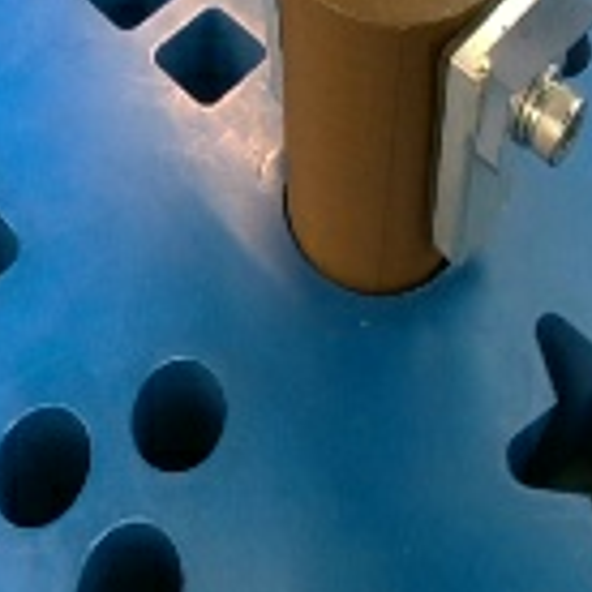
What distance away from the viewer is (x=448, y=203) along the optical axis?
0.398ft

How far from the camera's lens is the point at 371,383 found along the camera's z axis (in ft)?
0.443

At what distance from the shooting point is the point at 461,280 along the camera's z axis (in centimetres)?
14.5

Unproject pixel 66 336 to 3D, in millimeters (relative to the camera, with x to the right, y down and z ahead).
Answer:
(-47, 6, 142)

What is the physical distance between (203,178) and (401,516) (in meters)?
0.075

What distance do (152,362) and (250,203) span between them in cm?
3.6

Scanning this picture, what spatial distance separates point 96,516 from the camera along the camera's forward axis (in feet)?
0.411

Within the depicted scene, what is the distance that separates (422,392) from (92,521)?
65mm

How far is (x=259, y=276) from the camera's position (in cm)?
14.7

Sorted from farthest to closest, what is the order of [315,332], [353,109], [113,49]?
[113,49]
[315,332]
[353,109]

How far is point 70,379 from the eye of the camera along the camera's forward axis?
5.42 inches

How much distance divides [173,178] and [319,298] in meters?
0.043

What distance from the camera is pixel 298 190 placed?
13.8cm

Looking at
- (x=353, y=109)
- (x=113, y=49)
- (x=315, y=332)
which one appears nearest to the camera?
(x=353, y=109)

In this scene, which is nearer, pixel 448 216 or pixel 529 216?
pixel 448 216

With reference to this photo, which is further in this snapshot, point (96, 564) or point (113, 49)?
point (113, 49)

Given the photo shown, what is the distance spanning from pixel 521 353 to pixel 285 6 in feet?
0.233

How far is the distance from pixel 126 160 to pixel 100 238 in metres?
0.018

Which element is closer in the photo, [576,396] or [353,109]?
[353,109]

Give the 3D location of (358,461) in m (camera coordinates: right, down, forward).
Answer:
(0.012, 0.024, 0.128)

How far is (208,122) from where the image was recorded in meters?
0.168

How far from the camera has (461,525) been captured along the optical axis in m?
0.122

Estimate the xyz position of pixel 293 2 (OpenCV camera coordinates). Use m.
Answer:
(0.000, -0.037, 0.111)
